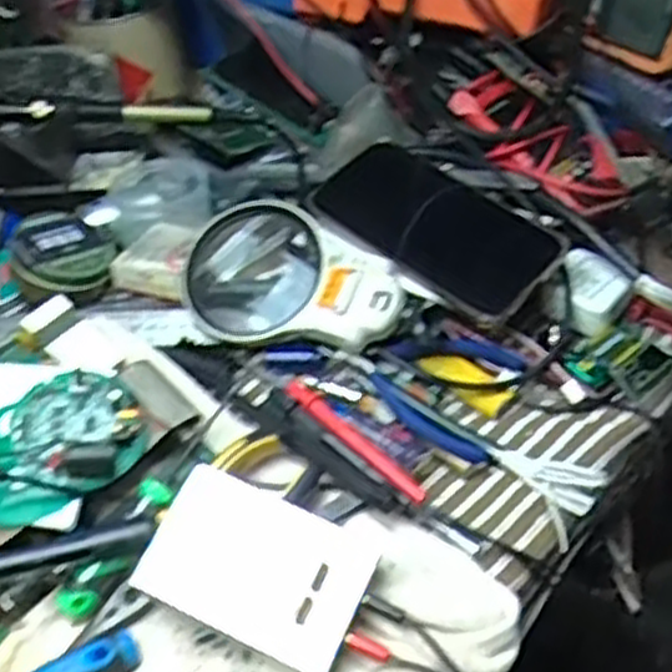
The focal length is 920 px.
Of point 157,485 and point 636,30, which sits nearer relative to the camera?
point 157,485

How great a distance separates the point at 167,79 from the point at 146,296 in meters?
0.215

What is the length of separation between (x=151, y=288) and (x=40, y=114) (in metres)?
0.160

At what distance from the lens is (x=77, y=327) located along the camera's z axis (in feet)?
1.811

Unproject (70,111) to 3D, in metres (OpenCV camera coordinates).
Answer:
(-0.190, -0.161, 0.653)

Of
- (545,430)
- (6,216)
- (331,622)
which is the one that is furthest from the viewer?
(6,216)

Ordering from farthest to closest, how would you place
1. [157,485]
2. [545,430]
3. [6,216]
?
[6,216] > [545,430] > [157,485]

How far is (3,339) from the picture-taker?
580mm

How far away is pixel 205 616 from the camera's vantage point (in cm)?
44.1

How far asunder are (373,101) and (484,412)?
0.753ft

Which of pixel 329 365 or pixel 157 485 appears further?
pixel 329 365

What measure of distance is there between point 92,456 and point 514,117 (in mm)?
355

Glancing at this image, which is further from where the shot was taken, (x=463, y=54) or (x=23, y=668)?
(x=463, y=54)

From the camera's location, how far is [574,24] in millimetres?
646

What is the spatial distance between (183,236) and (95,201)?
2.75 inches

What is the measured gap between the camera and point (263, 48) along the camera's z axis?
0.668 metres

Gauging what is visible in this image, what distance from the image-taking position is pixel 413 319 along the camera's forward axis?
1.764 feet

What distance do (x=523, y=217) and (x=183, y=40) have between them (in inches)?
13.26

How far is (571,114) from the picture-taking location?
627mm

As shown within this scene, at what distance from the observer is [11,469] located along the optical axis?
1.559 ft

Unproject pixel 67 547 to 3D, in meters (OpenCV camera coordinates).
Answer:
(-0.133, 0.105, 0.457)

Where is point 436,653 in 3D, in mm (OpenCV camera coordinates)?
(48, 153, 446)

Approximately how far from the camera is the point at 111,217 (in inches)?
24.90
